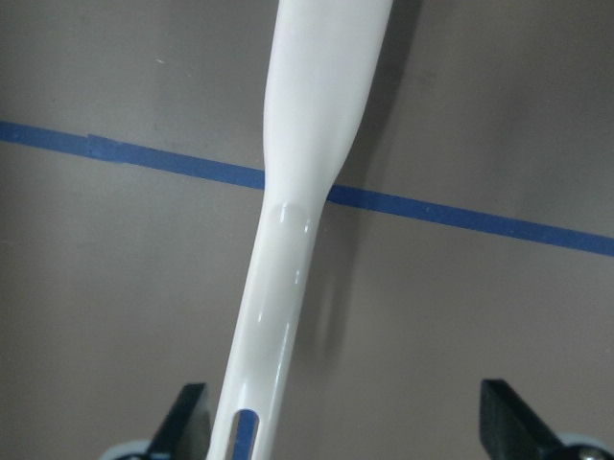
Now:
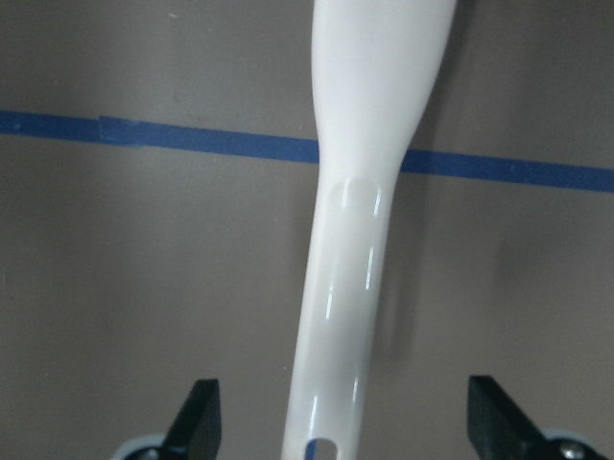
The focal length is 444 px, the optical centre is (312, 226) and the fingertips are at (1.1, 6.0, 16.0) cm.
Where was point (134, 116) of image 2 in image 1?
[118, 137]
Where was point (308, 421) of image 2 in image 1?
[238, 396]
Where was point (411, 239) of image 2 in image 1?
[343, 260]
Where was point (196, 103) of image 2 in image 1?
[172, 132]
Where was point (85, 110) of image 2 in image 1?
[76, 128]
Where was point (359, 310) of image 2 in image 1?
[287, 306]
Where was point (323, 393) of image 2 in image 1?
[252, 372]
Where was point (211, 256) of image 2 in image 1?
[172, 262]
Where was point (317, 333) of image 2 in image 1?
[250, 325]
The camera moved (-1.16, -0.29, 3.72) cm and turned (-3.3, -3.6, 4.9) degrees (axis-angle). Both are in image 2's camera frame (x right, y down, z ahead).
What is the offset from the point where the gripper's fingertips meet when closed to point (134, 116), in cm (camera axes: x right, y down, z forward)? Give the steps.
In image 1: (118, 137)
Lens distortion: small, but the shift is too small to rely on once the turn is undone
Estimated depth ≈ 18.1 cm
Right of the camera = (x − centre x) × depth ÷ focal length = (134 − 312) × 18.1 ÷ 444 = -7.3 cm
Down from the camera = (y − centre y) × depth ÷ focal length = (116 − 226) × 18.1 ÷ 444 = -4.5 cm
From the fingertips = (right, down, depth) − fingertips = (-7.3, -4.5, 18.1) − (1.1, 6.0, 16.0) = (-8.4, -10.5, 2.1) cm
Would closing now pinch that exact spot? no
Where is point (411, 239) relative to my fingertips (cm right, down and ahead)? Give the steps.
In image 1: (343, 260)
Lens distortion: small
Without the rotation = (343, 260) rotated by (3.3, 3.6, -4.9) degrees = (373, 231)
Disparity in x = 373 − 411 = -38 px
Pixels from centre = 373 − 312 = 61 px
Depth = (focal length × move right − pixels from centre × move ahead) ÷ disparity = (444 × (-1.16) − 61 × 3.72) ÷ (-38) = (-515.04 − 226.92) ÷ (-38) = -741.96 ÷ (-38) = 19.5 cm
Right of the camera = (x − centre x) × depth ÷ focal length = (411 − 312) × 19.5 ÷ 444 = 4.3 cm
Down from the camera = (y − centre y) × depth ÷ focal length = (239 − 226) × 19.5 ÷ 444 = 0.6 cm
From the fingertips = (right, down, depth) − fingertips = (4.3, 0.6, 19.5) − (1.1, 6.0, 16.0) = (3.2, -5.4, 3.5) cm
Would closing now pinch that exact spot? no
